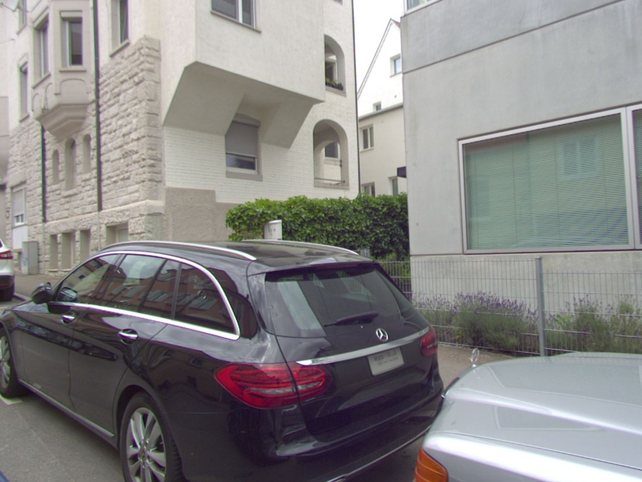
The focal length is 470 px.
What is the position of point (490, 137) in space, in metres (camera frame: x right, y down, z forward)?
(2.42, -1.43, 6.55)

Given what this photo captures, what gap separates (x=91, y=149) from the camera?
1376cm

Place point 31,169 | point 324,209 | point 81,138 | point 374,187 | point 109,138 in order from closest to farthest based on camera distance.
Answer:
point 324,209 < point 109,138 < point 81,138 < point 31,169 < point 374,187

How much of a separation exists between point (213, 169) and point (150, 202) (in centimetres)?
196

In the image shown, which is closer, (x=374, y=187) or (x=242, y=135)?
(x=242, y=135)

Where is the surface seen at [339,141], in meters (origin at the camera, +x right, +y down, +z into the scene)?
(0.67, -3.44, 16.81)

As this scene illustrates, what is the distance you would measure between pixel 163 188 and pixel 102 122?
3.27 metres

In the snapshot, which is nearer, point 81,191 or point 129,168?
point 129,168

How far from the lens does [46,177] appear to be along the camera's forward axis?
16497mm

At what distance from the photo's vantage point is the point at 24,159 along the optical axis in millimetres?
18277

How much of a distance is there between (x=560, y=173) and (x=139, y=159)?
48.9 ft

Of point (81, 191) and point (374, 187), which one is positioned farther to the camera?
point (374, 187)

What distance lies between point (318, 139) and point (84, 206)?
8.04 metres

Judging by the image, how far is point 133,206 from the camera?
37.9 feet

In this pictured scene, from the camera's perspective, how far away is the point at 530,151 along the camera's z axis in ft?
60.3

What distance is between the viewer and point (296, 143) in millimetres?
14667

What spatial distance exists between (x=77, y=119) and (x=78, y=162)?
123 cm

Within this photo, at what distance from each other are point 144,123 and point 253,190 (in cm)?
331

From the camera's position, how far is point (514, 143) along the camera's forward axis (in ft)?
20.7

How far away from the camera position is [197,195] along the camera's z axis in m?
12.1

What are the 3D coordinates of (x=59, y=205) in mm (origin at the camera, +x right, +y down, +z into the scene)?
(-8301, -1088, 15608)

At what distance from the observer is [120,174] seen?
12361 millimetres

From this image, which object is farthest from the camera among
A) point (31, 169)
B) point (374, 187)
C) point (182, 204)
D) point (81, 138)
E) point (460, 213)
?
point (374, 187)
